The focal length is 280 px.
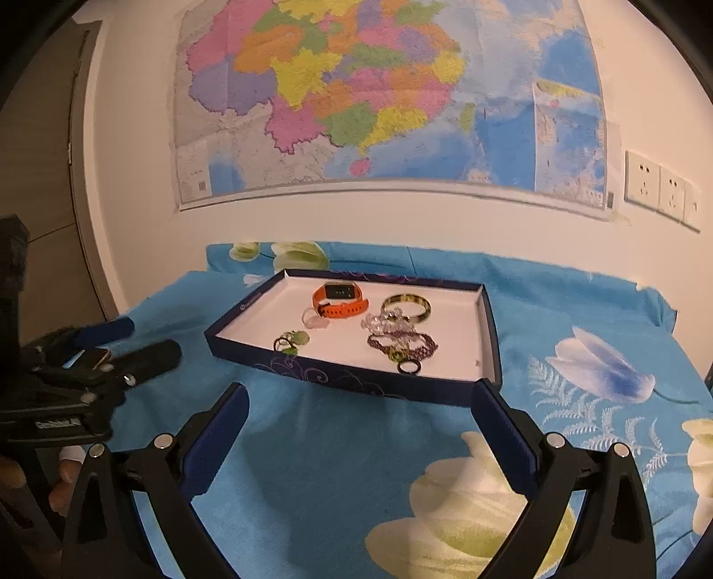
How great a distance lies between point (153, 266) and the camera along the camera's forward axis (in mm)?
738

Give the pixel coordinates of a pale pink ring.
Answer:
[314,318]

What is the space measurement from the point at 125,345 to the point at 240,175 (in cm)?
38.7

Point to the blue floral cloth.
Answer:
(579,356)

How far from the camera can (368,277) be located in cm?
38.0

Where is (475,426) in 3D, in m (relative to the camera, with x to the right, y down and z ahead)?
(0.092, 0.093, 0.187)

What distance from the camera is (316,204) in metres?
0.46

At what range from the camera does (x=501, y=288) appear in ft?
1.25

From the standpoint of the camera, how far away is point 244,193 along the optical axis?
1.611 feet

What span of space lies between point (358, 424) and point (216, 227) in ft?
1.84

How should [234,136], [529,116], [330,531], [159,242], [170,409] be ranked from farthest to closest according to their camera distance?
1. [159,242]
2. [234,136]
3. [529,116]
4. [170,409]
5. [330,531]

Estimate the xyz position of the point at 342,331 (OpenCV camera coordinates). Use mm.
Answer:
(-18, 27, 311)

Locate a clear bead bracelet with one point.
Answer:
(383, 322)

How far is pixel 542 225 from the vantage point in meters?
0.34

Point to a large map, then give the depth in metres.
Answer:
(379, 98), 0.329 metres

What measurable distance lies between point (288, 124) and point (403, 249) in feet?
1.01

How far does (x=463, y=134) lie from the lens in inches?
12.62

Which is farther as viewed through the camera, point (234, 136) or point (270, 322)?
point (234, 136)

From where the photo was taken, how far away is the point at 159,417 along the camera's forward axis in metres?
0.19

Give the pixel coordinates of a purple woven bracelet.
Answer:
(403,344)

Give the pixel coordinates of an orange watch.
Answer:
[341,300]

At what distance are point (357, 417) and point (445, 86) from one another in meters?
0.44

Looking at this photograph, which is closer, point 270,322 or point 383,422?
point 383,422
